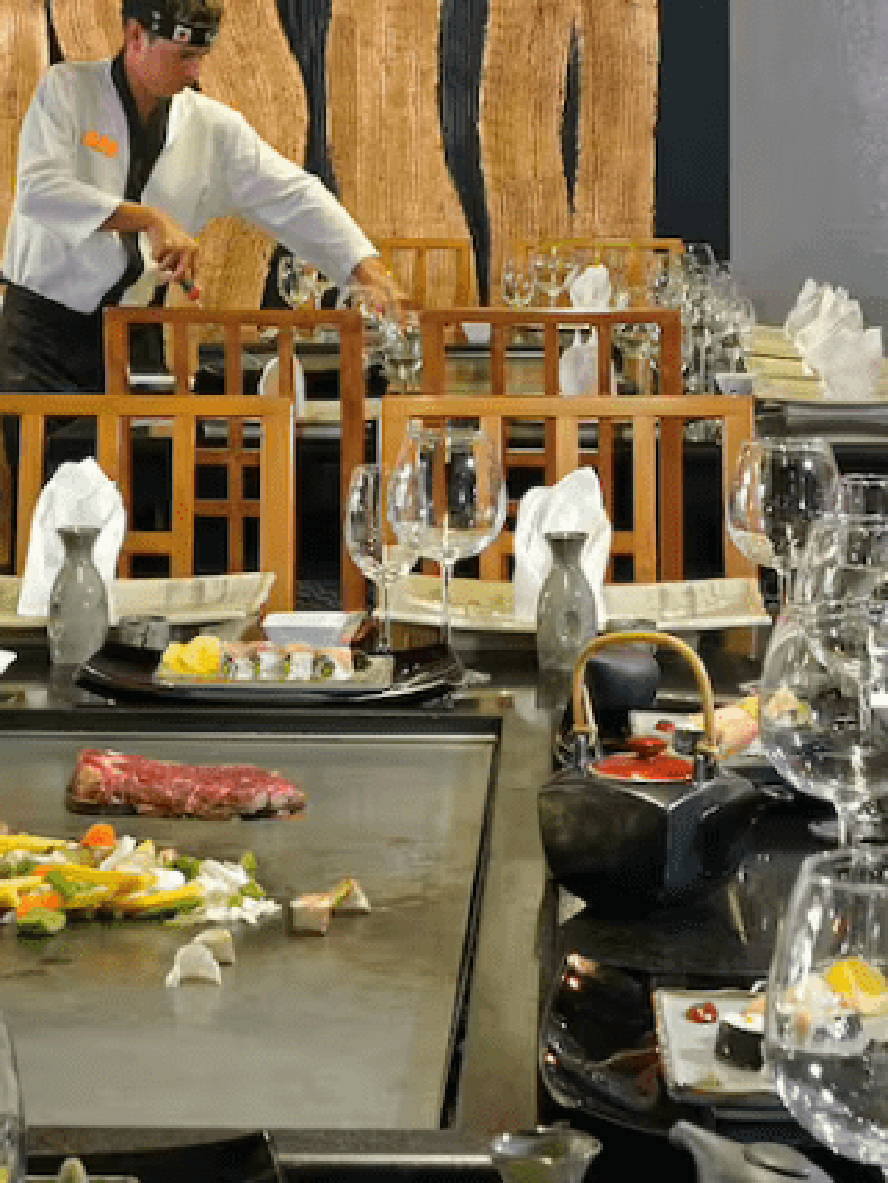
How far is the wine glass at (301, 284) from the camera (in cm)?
607.8
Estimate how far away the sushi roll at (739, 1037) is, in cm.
134.0
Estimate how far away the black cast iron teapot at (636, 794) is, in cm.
167.7
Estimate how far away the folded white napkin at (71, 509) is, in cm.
272.9
